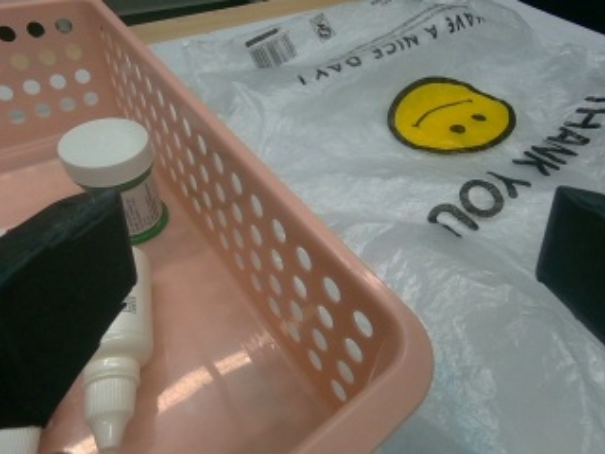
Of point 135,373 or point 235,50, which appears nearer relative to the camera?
point 135,373

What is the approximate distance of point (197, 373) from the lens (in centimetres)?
17.9

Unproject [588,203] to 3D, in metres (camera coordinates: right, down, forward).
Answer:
(0.051, -0.004, 0.070)

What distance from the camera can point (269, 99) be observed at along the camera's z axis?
334 mm

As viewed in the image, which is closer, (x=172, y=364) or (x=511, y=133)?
(x=172, y=364)

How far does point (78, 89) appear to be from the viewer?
0.27 m

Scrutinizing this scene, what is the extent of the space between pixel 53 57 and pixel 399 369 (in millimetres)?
275

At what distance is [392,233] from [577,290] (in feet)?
0.55

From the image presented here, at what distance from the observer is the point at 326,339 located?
148mm

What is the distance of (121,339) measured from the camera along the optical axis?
0.16 metres

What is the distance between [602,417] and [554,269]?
5.86 inches

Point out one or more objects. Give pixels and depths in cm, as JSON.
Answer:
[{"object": "bottle", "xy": [118, 362], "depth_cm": 15.5}, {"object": "bag", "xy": [484, 142], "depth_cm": 30.7}]

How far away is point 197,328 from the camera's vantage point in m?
0.19

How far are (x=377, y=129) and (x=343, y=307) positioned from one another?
0.701ft

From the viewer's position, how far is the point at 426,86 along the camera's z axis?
14.20 inches

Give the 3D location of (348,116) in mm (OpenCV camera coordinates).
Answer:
(37, -87, 323)

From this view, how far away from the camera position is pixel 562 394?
0.18 meters

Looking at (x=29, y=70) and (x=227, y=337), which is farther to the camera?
(x=29, y=70)
